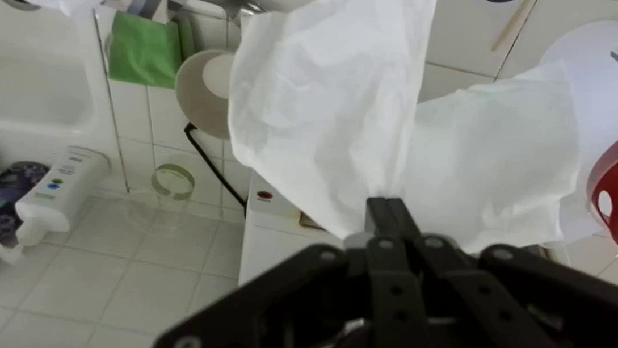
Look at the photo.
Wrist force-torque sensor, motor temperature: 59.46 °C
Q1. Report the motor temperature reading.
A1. 59.46 °C

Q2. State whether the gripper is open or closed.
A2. Closed, or nearly so

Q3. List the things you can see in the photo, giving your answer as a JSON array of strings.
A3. ["black gripper", "white sheets of thin cloth or paper", "green cloth", "white tiles", "white device with coloured buttons", "clear container with a green ring", "red object with a white spot", "round beige object", "white basin"]

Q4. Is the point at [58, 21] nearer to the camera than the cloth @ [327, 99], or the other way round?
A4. The cloth @ [327, 99]

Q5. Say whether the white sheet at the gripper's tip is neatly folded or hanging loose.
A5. Hanging loose

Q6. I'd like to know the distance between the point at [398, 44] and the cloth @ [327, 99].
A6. Roughly 0.034m

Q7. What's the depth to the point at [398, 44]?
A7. Roughly 0.161m

